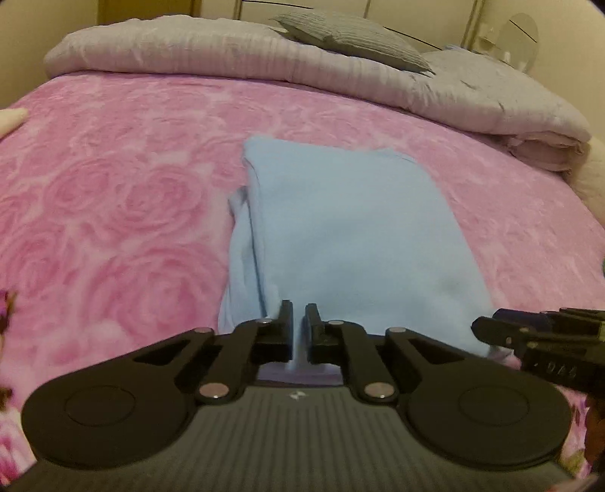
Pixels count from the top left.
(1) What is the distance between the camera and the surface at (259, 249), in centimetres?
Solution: 17.2
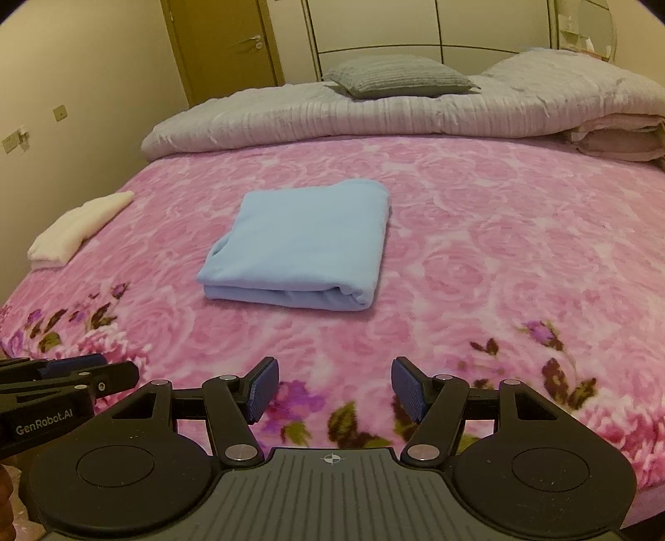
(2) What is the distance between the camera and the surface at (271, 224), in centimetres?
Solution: 46.3
